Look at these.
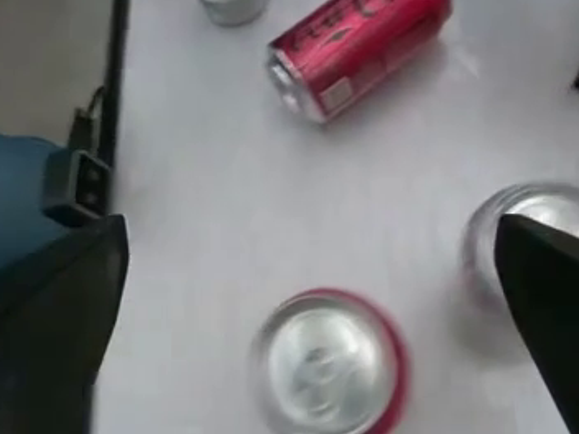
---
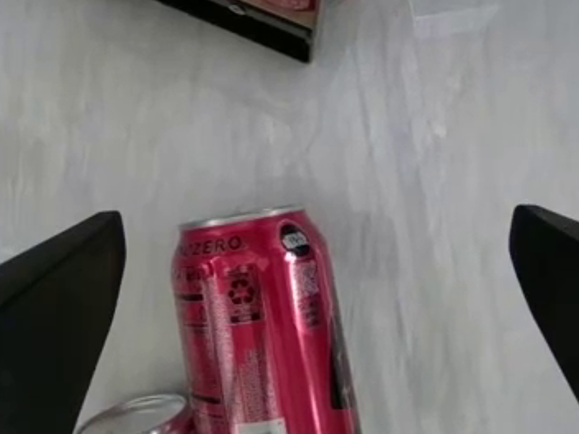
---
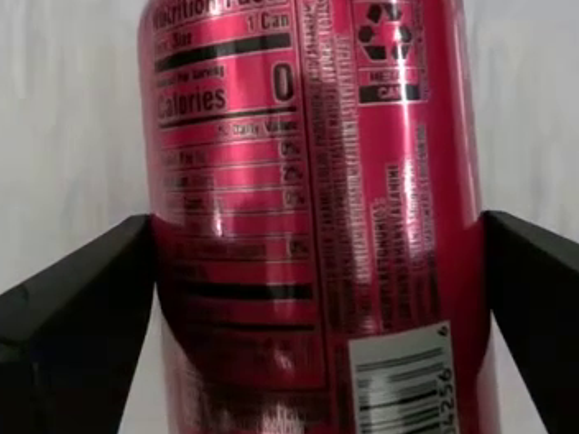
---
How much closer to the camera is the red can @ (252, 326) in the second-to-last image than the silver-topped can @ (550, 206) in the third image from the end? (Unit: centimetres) 2.9 cm
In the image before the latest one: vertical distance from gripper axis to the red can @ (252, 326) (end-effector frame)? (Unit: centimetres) down: 6.5 cm
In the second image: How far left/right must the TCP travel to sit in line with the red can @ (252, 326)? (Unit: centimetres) left: 1.5 cm
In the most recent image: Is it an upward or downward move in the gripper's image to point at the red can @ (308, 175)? up
